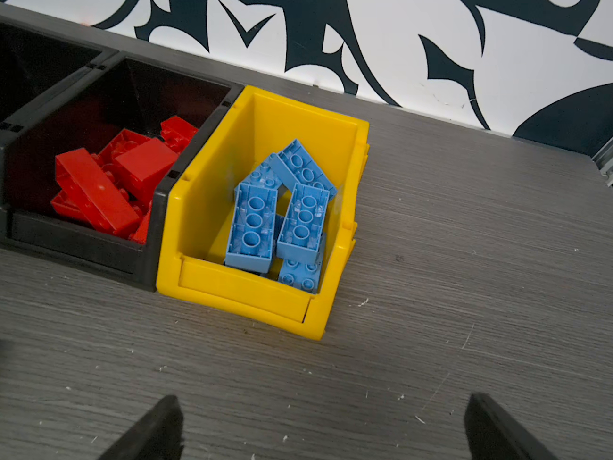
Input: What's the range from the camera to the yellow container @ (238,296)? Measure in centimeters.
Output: 22.3 cm.
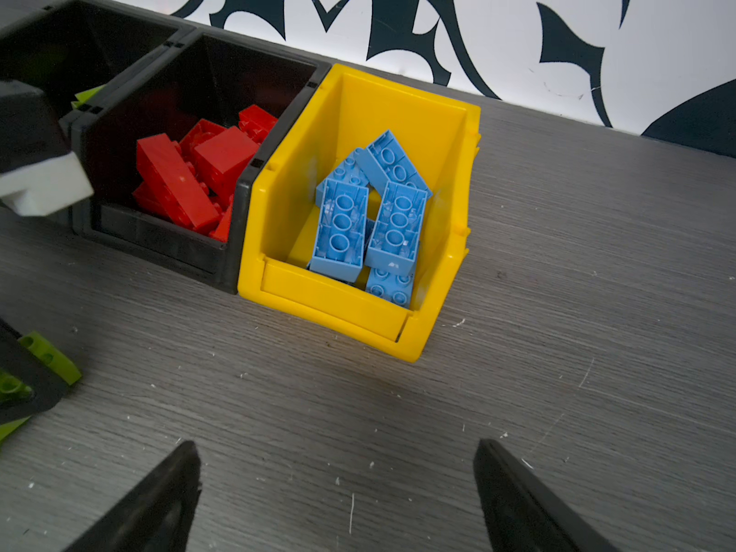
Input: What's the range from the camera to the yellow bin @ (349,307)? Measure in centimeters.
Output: 18.7 cm.
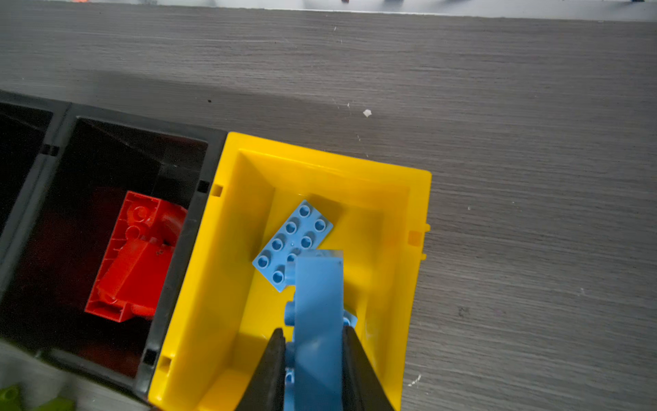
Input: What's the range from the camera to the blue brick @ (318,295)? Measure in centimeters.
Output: 8.3 cm.
